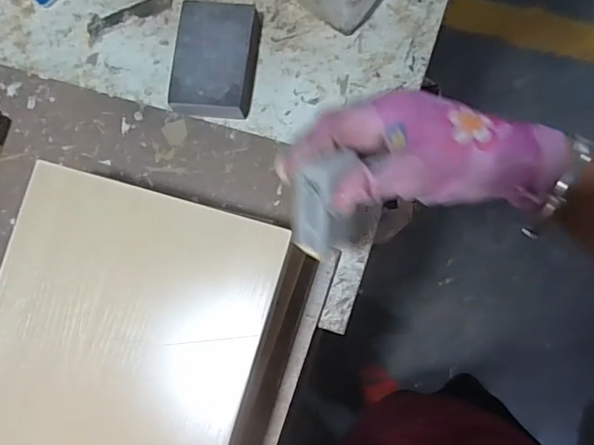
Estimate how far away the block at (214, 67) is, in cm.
43.7
